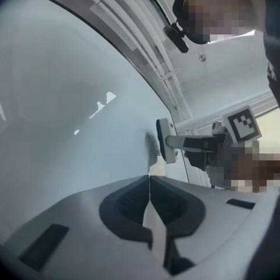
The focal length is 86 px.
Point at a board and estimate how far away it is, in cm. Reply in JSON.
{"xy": [69, 118], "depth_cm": 8.0}
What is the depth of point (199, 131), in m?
2.06
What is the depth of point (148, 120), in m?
0.27
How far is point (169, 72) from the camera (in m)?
1.42
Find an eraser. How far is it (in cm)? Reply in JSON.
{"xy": [163, 140], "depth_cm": 20.2}
